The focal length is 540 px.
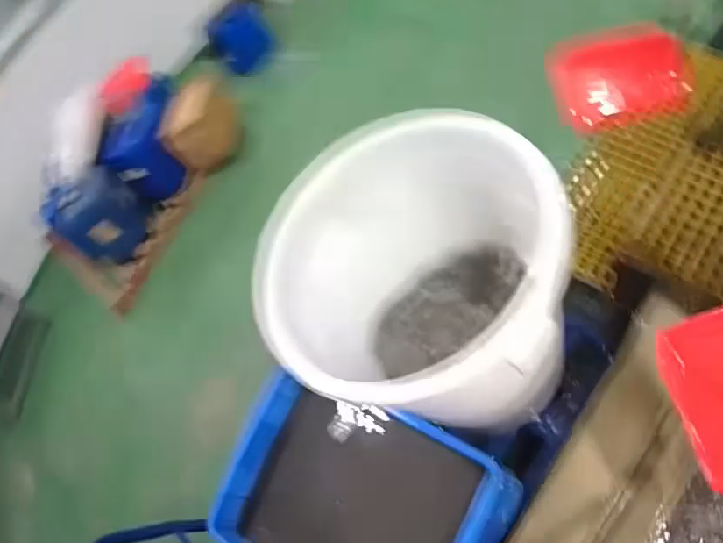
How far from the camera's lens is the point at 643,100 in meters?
1.063

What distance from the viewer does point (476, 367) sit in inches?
30.70

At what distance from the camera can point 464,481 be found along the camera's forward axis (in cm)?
143.1

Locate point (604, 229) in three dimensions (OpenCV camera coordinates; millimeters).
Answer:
(699, -136, 1461)

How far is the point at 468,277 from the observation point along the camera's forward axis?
131.6 cm

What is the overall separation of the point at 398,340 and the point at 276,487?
1.507ft

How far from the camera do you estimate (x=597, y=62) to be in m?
1.056

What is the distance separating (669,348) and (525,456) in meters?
0.643

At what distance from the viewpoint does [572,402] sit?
1265 millimetres

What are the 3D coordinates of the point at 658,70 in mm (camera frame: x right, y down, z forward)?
(588, -467, 982)

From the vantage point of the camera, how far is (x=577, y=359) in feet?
4.384

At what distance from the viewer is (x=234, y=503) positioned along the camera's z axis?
122.1 cm

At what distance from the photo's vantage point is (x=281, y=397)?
127.4 centimetres

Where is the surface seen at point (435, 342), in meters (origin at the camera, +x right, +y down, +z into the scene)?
(0.174, 0.165, 1.239)
